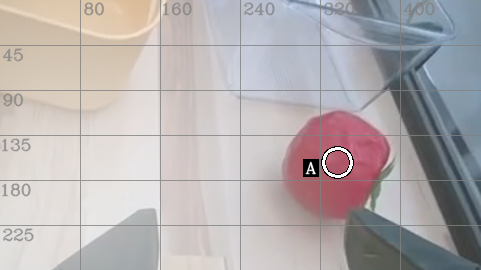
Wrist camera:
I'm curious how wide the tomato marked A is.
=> 6.2 cm, roughly.
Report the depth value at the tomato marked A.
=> The tomato marked A sits about 27.1 cm away.
